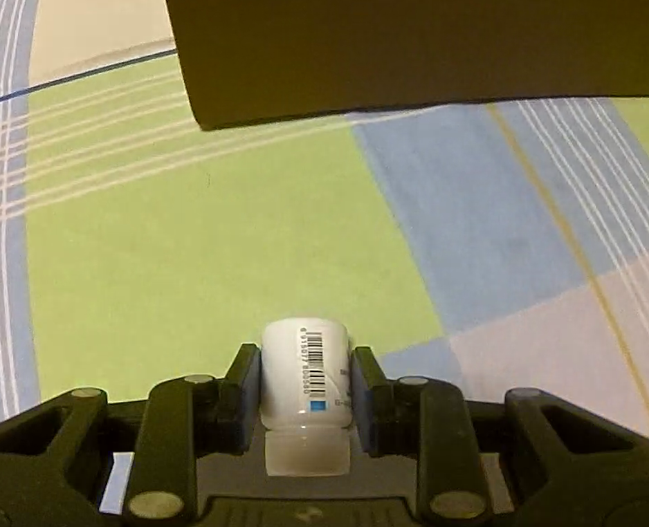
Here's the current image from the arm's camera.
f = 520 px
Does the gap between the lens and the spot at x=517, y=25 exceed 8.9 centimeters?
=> Yes.
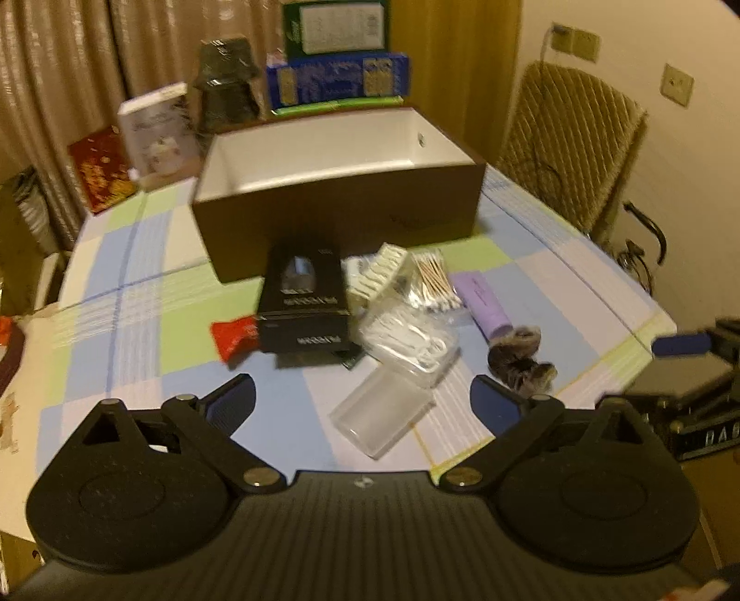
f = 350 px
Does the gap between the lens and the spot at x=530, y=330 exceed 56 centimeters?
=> No.
